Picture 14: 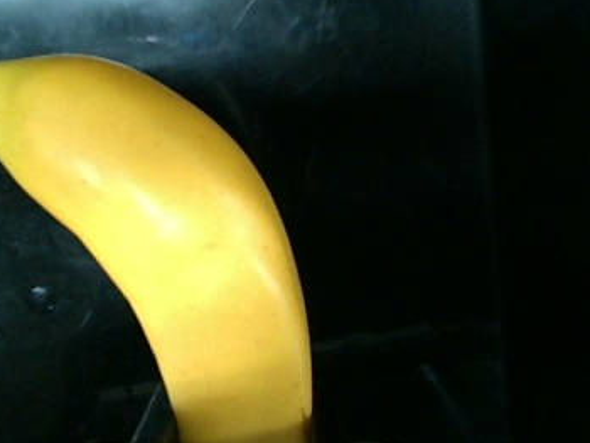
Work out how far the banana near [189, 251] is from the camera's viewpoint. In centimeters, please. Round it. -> About 13 cm.
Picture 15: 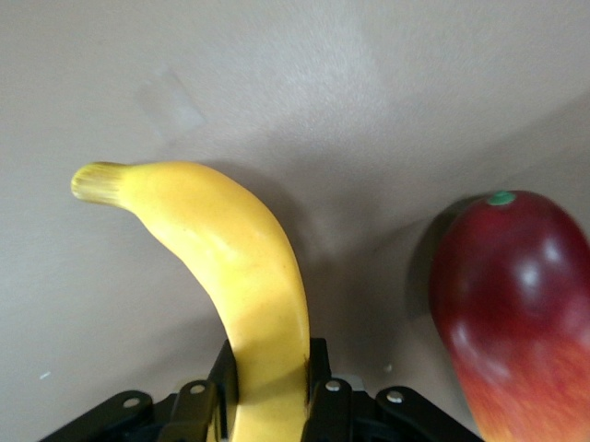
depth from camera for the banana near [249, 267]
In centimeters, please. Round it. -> About 13 cm.
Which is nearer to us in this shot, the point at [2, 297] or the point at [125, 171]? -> The point at [125, 171].
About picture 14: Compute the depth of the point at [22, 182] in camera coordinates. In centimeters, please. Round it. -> About 13 cm.
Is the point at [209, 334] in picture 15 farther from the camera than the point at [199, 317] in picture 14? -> Yes.
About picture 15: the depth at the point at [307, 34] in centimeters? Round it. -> About 15 cm.
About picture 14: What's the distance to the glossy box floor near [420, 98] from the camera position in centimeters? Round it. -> About 20 cm.
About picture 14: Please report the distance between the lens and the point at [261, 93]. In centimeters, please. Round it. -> About 20 cm.
